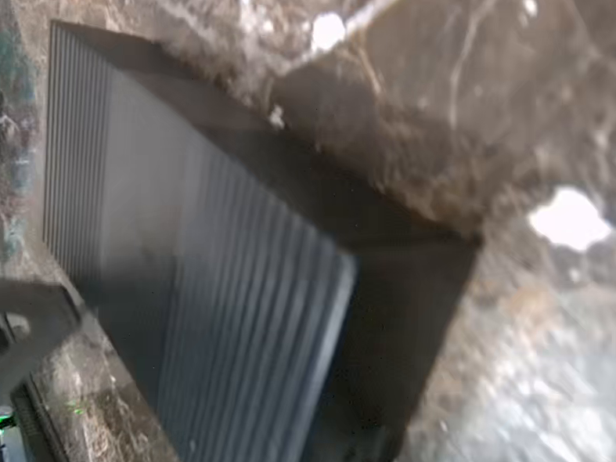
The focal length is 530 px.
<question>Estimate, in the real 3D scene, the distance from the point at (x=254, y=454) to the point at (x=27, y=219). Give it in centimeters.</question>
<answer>approx. 27.5 cm</answer>
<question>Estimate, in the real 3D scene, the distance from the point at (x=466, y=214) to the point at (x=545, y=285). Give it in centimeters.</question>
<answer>approx. 1.7 cm</answer>
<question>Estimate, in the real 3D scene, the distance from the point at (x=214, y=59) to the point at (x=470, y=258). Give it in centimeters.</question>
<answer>approx. 9.5 cm</answer>
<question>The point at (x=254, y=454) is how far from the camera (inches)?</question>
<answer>approx. 3.5 in</answer>
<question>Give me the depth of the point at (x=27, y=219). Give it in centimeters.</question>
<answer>approx. 31.8 cm</answer>
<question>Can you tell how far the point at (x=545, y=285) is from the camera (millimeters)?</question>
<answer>approx. 75 mm</answer>
